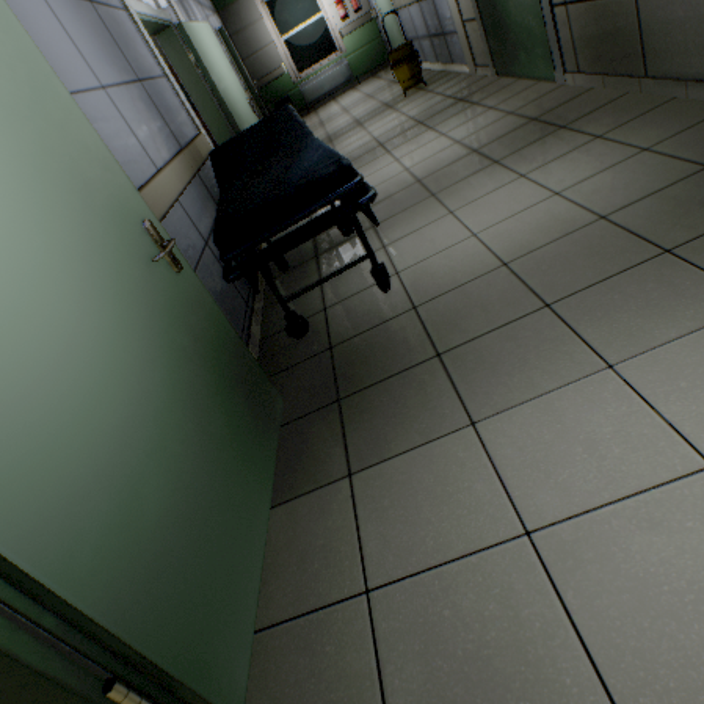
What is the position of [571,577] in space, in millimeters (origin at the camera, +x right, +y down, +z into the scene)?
(554, 577, 1277)

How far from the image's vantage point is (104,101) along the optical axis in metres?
2.67

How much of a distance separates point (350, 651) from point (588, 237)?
2.11 m

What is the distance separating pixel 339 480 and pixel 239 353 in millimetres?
730

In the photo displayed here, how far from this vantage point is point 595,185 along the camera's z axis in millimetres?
2887

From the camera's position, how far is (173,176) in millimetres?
3020

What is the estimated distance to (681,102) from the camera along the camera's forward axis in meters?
3.23

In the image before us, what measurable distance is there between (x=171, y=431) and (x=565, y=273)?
1832 millimetres

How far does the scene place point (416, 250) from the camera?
3287mm

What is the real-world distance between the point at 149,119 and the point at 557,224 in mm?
2576

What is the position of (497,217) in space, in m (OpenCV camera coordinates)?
(0.87, -0.80, 3.13)

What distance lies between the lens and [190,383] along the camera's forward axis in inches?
68.2

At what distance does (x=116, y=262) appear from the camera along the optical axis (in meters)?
1.61

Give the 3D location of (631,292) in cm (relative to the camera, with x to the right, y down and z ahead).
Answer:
(109, -22, 205)

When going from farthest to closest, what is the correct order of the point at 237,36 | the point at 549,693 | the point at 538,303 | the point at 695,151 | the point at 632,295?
the point at 237,36 → the point at 695,151 → the point at 538,303 → the point at 632,295 → the point at 549,693

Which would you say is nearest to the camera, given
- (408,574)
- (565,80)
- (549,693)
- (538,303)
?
(549,693)

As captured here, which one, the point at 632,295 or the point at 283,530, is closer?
the point at 283,530

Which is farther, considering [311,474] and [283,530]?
[311,474]

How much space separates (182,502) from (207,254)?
2.05 m

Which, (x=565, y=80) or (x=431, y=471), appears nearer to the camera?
(x=431, y=471)

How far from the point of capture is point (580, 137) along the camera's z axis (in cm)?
352

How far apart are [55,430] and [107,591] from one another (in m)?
0.38

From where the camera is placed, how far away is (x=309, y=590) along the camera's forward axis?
1575 millimetres
